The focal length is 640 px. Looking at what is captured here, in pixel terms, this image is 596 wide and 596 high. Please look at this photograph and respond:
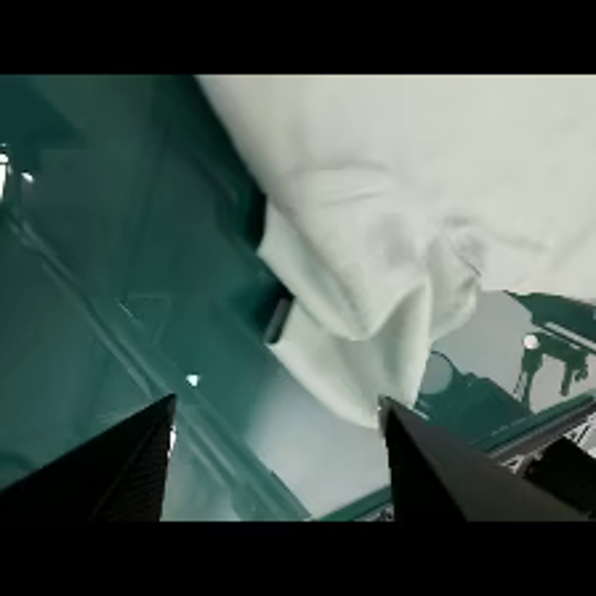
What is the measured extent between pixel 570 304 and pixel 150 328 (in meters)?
0.41

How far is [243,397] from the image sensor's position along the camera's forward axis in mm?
320

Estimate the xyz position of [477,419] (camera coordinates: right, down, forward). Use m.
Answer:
(0.173, 0.096, 0.554)

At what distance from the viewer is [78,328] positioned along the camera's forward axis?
0.24 metres

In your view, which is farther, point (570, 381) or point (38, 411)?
point (570, 381)

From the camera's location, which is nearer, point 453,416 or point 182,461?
point 182,461

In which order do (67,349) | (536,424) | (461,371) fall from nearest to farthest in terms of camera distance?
(67,349) → (461,371) → (536,424)

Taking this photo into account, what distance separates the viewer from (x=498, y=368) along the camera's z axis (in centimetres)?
51.7

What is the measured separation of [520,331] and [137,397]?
0.34m

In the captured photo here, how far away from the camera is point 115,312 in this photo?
244 millimetres

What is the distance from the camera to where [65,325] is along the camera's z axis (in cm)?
23.4

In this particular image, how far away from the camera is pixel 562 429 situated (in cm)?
72.0

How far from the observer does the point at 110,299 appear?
240 millimetres

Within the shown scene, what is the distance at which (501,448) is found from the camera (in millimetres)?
631

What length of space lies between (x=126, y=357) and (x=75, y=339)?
26mm

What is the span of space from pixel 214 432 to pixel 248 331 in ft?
0.20

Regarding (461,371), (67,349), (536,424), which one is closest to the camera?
(67,349)

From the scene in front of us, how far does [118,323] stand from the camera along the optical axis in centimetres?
24.7

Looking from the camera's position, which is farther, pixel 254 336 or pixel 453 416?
pixel 453 416

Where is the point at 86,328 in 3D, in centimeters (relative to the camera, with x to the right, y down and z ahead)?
(-7.2, 0.7, 24.0)

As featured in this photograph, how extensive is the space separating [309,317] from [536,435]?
18.50 inches

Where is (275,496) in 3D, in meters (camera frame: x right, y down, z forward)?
(-0.001, 0.116, 0.396)

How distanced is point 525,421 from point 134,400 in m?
0.49
